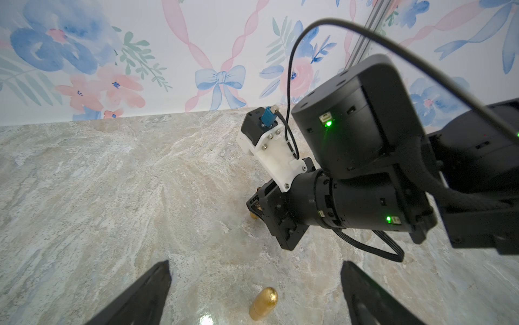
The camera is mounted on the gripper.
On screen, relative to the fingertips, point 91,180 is higher.
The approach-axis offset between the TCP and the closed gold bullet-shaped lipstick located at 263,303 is 0.040 m.
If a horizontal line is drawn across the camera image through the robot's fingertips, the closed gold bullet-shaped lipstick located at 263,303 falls below it.
